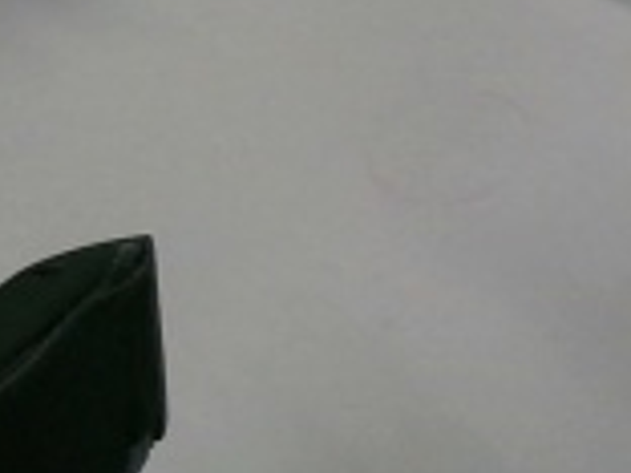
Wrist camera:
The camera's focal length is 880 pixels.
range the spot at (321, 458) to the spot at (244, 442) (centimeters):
1.6
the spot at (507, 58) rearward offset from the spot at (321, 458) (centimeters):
5.9
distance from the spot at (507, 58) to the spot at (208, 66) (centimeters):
8.6
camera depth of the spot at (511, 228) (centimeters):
18.4
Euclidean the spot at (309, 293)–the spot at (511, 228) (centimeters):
4.5
